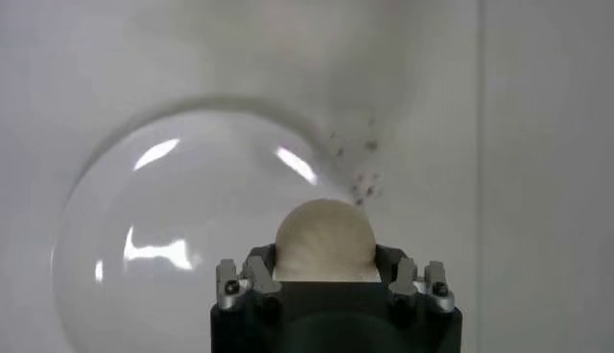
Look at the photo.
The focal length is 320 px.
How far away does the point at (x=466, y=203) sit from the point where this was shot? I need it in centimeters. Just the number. 39
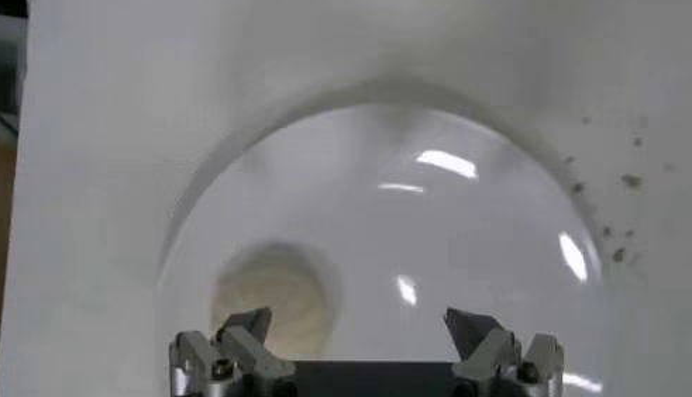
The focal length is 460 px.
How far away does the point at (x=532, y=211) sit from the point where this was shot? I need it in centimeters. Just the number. 33
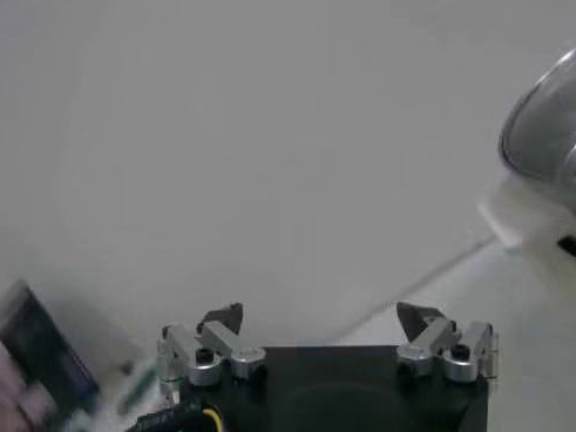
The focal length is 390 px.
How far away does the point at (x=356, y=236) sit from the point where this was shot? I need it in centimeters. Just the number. 64
